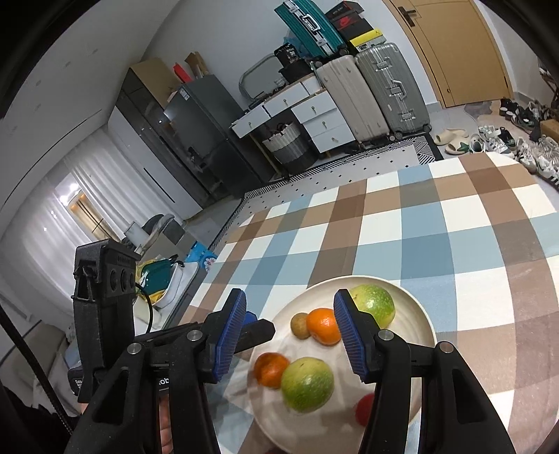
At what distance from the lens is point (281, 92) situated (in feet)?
4.69

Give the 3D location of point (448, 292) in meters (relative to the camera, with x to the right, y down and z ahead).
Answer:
(0.165, 0.052, 0.173)

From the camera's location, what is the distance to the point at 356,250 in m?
0.29

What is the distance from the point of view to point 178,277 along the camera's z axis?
0.82 meters

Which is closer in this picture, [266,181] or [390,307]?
[390,307]

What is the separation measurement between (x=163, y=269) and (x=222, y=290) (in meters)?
0.55

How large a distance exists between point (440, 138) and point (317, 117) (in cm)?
95.9

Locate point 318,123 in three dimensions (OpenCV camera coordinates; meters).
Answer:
(0.237, -0.972, 1.554)

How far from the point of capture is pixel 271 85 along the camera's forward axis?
5.713 feet

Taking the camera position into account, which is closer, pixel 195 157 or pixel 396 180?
pixel 396 180

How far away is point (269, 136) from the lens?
192.1 centimetres

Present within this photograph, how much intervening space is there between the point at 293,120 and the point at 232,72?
0.95 m

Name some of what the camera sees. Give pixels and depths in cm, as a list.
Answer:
- brown fruit (300, 325): 22.6 cm
- red tomato (365, 409): 12.2 cm

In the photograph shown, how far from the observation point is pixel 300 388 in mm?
148

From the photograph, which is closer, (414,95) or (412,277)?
(412,277)

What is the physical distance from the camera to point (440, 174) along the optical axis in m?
0.29

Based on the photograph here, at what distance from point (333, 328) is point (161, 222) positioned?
6.279ft

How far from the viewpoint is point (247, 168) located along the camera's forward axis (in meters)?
2.13
